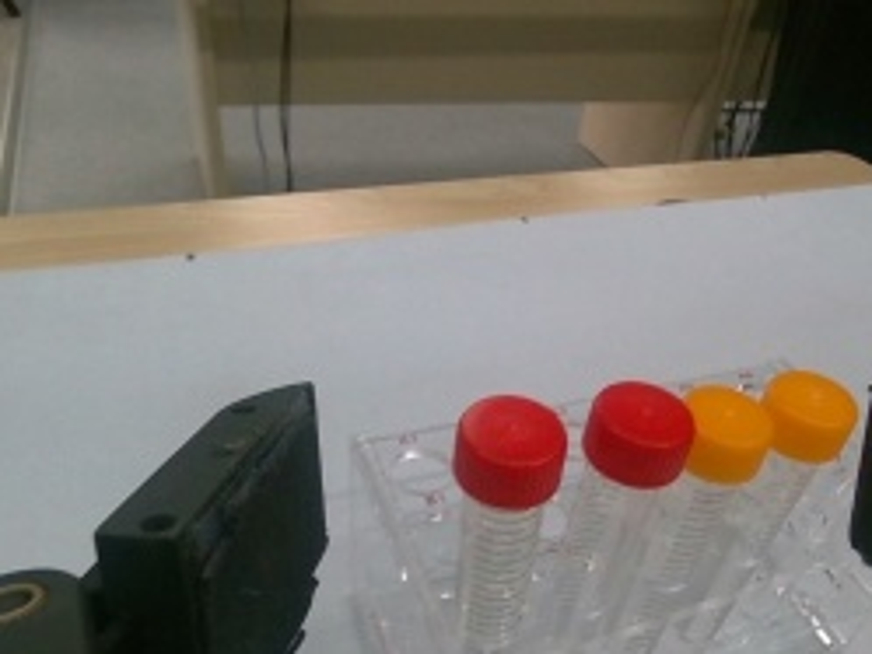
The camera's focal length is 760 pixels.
The camera is separated from the red cap at (509, 435) by 13.9cm.
Measured across, the red cap at (509, 435) comes to 1.9cm.
